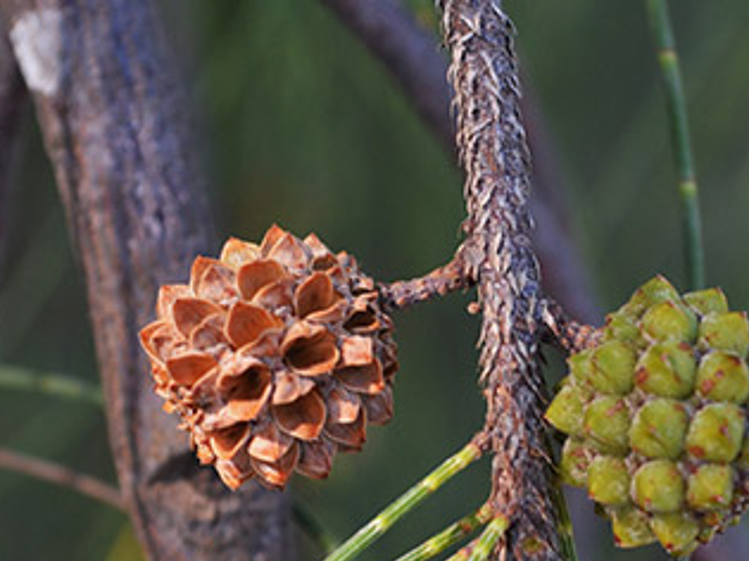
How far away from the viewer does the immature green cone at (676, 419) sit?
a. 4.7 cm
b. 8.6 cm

b

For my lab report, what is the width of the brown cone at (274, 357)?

1.3 cm

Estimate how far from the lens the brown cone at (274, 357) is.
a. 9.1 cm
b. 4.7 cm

a

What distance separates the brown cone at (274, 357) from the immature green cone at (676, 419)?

2.2 cm

